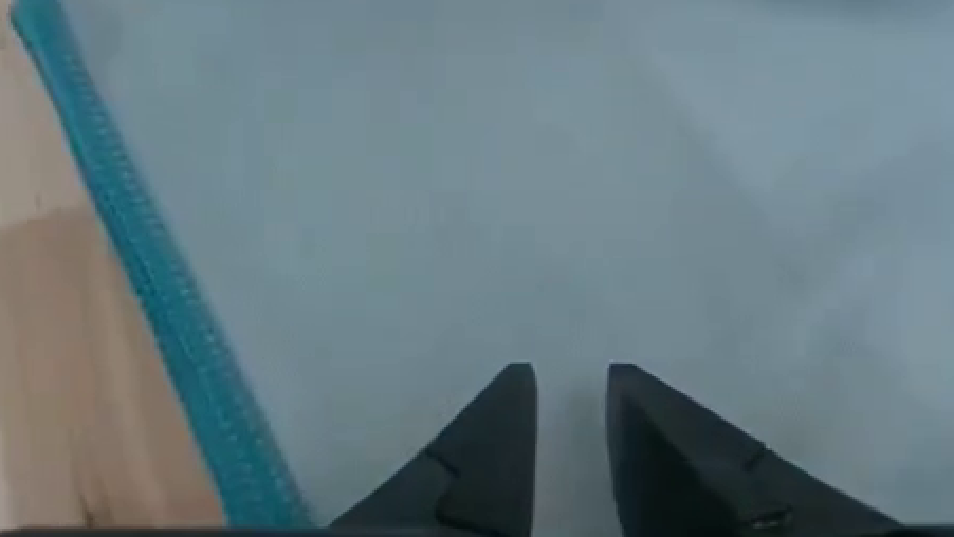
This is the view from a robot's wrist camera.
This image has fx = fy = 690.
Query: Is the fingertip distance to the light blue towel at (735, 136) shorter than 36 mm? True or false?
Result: False
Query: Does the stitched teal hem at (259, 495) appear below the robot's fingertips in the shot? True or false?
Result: True
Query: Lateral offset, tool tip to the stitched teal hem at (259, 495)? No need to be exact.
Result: 52 mm left
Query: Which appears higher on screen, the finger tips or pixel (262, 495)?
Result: The finger tips
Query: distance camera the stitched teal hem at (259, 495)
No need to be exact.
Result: 115 mm
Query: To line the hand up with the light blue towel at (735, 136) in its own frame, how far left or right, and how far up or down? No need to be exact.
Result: 35 mm right, then 33 mm up
